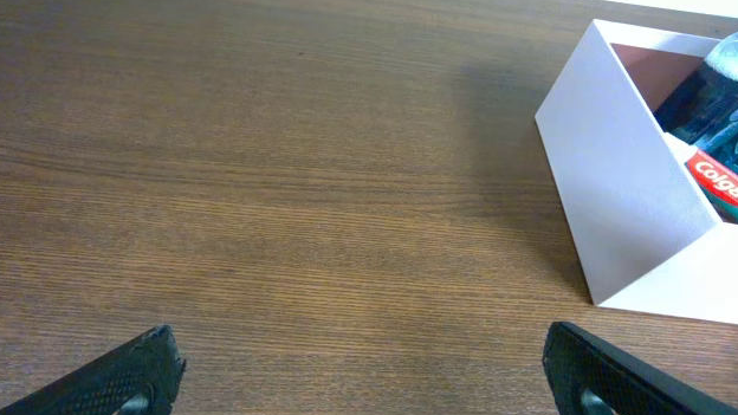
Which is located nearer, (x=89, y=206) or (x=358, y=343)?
(x=358, y=343)

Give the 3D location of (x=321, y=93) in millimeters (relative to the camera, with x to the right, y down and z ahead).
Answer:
(-42, -101, 340)

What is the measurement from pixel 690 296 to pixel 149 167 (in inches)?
13.84

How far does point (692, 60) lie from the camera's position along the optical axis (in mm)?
299

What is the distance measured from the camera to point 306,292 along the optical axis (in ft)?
0.739

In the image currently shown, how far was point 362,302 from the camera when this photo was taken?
226 mm

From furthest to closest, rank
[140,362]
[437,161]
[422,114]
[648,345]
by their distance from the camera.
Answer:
1. [422,114]
2. [437,161]
3. [648,345]
4. [140,362]

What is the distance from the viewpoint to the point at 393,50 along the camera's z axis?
0.400 metres

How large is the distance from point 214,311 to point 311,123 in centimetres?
16.8

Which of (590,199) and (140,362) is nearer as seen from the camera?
(140,362)

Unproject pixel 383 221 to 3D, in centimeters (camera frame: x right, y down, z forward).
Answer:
(1.0, 1.0, 26.4)

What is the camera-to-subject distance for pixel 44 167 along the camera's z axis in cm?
25.5

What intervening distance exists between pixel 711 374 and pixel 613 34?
240 mm

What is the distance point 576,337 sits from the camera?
83 millimetres

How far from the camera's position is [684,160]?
28.3cm

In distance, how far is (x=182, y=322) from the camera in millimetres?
206

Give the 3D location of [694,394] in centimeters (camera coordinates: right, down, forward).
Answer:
(5.2, 3.0, 6.1)

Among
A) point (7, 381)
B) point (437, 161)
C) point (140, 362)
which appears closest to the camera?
point (140, 362)

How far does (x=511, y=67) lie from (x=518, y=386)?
32.7cm

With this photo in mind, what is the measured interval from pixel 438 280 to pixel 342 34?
0.292 metres

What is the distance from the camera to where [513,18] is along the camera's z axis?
48.5 centimetres

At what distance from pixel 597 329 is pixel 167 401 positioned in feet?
0.787

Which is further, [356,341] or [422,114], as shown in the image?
[422,114]
